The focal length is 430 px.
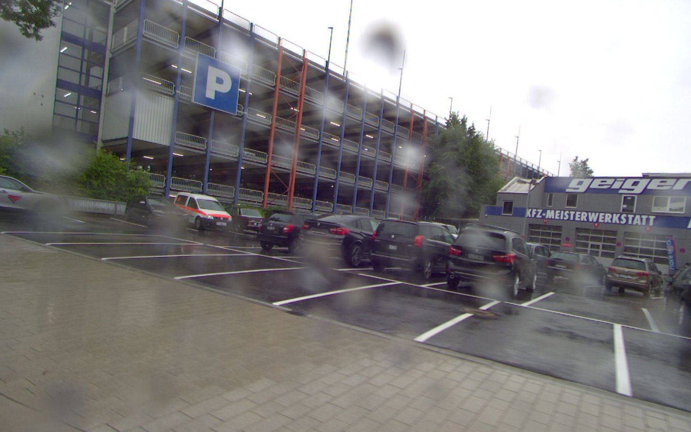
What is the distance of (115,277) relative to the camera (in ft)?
25.5

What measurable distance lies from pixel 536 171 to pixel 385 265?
71.4 metres

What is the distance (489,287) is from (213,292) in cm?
823

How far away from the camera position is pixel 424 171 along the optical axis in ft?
166

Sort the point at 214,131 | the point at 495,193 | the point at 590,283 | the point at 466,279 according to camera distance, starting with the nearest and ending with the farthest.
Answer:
the point at 466,279
the point at 590,283
the point at 214,131
the point at 495,193

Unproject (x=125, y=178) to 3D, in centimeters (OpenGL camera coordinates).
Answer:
(-1216, 197, -2467)

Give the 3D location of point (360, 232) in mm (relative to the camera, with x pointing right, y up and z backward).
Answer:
(492, -493, -13238)

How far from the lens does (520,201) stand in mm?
43064

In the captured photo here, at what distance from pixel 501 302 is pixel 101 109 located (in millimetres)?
31305

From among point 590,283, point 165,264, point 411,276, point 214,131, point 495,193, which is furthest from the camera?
point 495,193

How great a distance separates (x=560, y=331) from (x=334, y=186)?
34.8 meters

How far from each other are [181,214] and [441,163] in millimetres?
33052

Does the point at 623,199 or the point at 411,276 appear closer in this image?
the point at 411,276

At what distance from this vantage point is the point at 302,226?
13.5 m

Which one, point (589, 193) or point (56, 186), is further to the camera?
point (589, 193)

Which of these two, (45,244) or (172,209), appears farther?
(172,209)

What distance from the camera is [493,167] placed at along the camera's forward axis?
5181 cm

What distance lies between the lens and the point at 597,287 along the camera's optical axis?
21.3 metres

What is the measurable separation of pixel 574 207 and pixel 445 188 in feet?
43.5

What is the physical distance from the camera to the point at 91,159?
23437 millimetres

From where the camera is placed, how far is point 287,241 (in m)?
14.9

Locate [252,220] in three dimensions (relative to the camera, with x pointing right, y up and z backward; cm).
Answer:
(-517, -26, -2441)

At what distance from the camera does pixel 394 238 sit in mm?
12162
